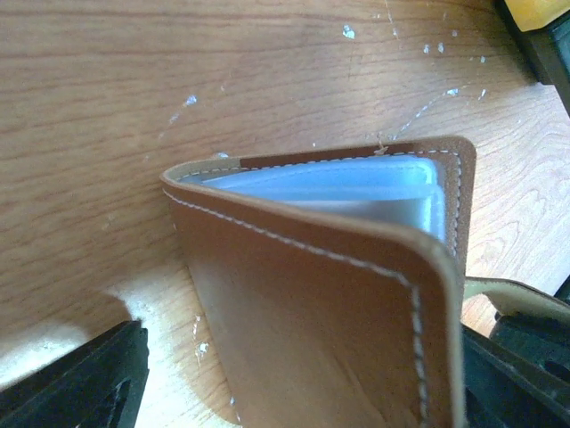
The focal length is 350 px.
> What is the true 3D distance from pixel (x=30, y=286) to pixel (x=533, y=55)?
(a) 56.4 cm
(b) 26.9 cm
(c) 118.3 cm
b
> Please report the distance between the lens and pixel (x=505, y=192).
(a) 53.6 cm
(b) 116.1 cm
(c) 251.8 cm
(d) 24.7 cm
d
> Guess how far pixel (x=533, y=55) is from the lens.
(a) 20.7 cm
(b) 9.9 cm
a
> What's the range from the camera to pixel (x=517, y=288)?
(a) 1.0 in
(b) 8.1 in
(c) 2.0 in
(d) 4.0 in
d
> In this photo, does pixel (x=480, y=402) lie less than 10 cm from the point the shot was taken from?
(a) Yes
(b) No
a
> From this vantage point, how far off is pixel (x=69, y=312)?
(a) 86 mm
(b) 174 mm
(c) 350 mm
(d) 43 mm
a
